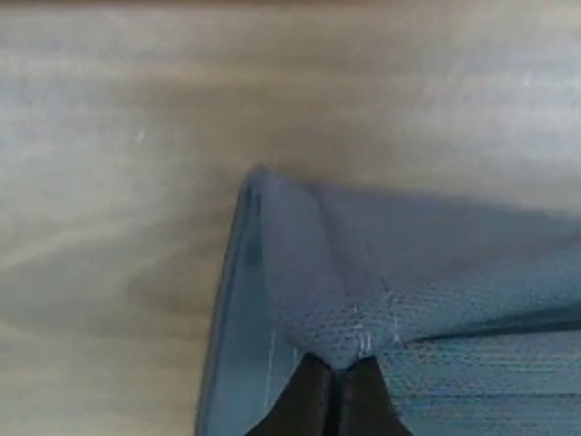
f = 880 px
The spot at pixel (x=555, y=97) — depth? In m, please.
0.217
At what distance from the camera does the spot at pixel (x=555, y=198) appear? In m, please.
0.220
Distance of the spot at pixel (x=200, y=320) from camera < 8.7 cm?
nope
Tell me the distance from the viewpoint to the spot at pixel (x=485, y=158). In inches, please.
8.6
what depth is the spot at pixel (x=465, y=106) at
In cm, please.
21.6
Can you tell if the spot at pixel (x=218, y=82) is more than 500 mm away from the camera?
nope
